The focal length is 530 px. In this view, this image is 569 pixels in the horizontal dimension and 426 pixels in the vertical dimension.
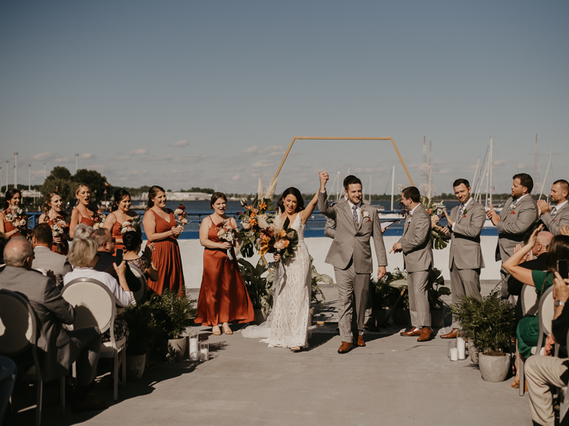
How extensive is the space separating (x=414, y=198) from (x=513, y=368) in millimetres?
2677

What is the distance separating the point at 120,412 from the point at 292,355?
7.77 feet

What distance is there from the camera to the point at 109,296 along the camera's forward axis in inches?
177

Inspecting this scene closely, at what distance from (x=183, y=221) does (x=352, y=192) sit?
2545mm

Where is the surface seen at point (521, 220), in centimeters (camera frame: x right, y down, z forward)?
(305, 9, 677)

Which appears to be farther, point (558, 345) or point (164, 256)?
point (164, 256)

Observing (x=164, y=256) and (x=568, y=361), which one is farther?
(x=164, y=256)

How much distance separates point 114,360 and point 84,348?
1.08 ft

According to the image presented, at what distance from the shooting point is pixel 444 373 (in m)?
5.40

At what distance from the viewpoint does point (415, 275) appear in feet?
23.3

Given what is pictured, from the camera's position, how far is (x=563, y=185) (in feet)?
22.0

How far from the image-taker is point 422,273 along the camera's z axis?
7.05 m

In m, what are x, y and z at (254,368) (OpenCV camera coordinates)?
(-0.32, 1.66, 5.71)

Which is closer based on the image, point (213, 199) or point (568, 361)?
point (568, 361)

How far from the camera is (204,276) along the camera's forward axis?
762 cm

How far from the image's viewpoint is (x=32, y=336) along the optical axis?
3.87m

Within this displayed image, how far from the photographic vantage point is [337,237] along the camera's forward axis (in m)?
6.73

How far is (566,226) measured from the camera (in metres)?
5.52

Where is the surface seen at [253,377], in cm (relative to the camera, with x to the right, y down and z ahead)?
(-31, 166, 535)

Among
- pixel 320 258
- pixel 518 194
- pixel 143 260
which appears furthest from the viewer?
pixel 320 258

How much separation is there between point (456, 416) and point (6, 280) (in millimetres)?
3587

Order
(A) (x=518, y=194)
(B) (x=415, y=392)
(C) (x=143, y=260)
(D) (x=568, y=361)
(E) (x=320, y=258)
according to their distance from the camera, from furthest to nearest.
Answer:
(E) (x=320, y=258) > (A) (x=518, y=194) > (C) (x=143, y=260) > (B) (x=415, y=392) > (D) (x=568, y=361)

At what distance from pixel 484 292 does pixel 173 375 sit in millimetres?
7087
